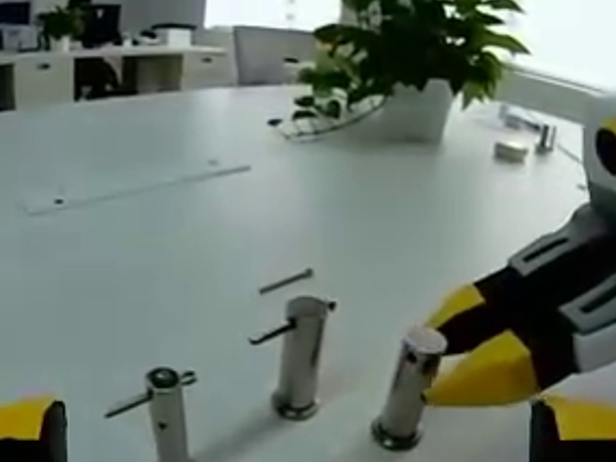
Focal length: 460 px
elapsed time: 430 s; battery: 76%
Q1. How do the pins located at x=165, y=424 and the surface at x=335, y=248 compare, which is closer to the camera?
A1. The closer one is the pins located at x=165, y=424.

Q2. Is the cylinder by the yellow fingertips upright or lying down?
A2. Upright

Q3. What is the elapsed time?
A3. The elapsed time is 430 s.

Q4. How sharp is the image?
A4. The image is somewhat soft and blurry.

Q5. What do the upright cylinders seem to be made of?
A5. Shiny metal

